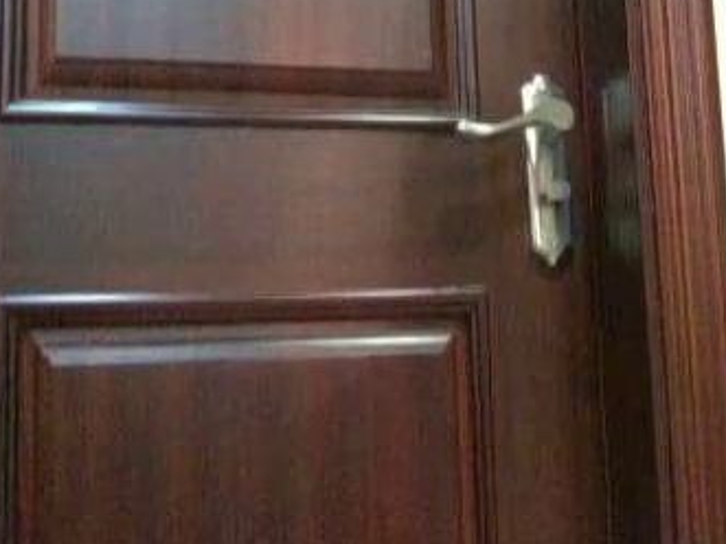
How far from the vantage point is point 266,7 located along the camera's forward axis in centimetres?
71.2

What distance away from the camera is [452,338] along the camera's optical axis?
2.240ft

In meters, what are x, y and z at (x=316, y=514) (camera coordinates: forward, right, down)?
(0.641, -0.041, 0.166)

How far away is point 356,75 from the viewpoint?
0.712 meters

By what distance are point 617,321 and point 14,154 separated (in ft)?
1.841

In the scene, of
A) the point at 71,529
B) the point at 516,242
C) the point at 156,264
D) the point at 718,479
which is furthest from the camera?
the point at 516,242

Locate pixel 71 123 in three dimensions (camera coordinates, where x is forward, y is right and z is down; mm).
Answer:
(668, -262, -99)

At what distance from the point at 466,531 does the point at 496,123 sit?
1.005 feet

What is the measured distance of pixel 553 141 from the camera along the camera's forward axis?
0.702m

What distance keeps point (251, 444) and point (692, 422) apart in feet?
1.264

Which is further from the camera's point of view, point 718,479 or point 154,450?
point 154,450

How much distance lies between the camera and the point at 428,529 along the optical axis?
65.2 centimetres

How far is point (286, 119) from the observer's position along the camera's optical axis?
69.5 cm

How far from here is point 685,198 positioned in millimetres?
610

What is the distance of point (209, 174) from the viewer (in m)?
0.677

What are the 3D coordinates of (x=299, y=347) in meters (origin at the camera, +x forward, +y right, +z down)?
(0.663, -0.057, 0.054)

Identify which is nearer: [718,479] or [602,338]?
[718,479]

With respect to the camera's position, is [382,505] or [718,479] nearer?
[718,479]

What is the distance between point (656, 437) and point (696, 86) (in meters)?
0.238

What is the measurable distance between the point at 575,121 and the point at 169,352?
1.416ft

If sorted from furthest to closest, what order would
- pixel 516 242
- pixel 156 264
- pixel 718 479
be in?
pixel 516 242
pixel 156 264
pixel 718 479

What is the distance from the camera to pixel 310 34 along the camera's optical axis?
713mm

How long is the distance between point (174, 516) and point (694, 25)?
56.9cm
